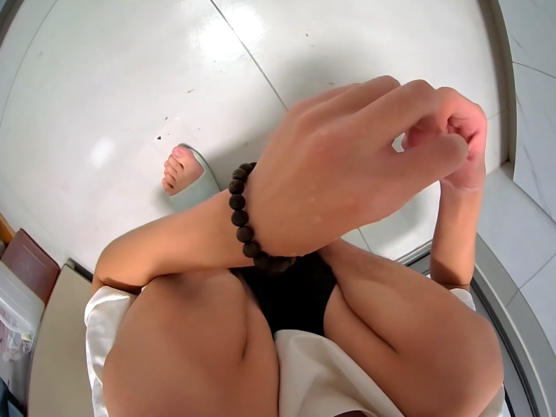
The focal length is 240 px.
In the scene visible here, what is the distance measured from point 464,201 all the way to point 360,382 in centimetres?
21.6

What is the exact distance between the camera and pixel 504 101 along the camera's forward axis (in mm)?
366

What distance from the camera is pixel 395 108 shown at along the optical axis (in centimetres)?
8.6

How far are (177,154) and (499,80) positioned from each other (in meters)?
0.765

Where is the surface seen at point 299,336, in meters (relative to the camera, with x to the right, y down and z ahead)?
(0.016, 0.106, 0.178)

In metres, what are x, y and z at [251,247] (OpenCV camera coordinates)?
(-0.015, 0.023, 0.137)

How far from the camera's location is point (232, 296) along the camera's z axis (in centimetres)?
21.9

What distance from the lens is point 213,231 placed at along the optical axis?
0.165 meters

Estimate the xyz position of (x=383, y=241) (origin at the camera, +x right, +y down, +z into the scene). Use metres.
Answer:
(0.353, 0.112, 0.753)

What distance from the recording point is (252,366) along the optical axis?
0.146 meters

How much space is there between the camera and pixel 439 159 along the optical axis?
86mm

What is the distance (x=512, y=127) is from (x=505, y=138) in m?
0.046

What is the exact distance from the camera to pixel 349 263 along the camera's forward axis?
1.125 ft

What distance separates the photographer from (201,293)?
20.2 centimetres

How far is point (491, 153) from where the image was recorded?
0.479 metres
